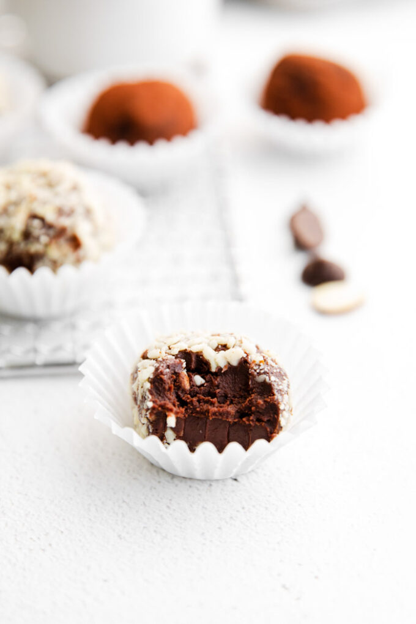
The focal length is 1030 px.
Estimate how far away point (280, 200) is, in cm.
29.2
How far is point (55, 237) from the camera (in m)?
0.229
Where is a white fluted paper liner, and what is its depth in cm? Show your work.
Pixel: (207, 318)
Edge pixels: (82, 382), (325, 383)
Apparent size = √((325 − 82)² + (383 − 382)²) = 243 px
True size ≈ 4.9 cm
Distance = focal length × true size / apparent size = 1030 × 4.9 / 243 = 20.8 cm
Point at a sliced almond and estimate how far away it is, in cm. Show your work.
Pixel: (336, 297)
Edge pixels: (312, 298), (363, 297)
Apparent size = √((363 − 312)² + (298 − 297)²) = 51 px
True size ≈ 1.3 cm
Distance = focal length × true size / apparent size = 1030 × 1.3 / 51 = 26.3 cm
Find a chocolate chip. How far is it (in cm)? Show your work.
Pixel: (306, 229)
Edge pixels: (300, 208), (311, 248)
Apparent size = √((311 − 300)² + (248 − 208)²) = 41 px
True size ≈ 1.1 cm
Distance = focal length × true size / apparent size = 1030 × 1.1 / 41 = 27.6 cm
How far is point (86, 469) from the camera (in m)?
0.204
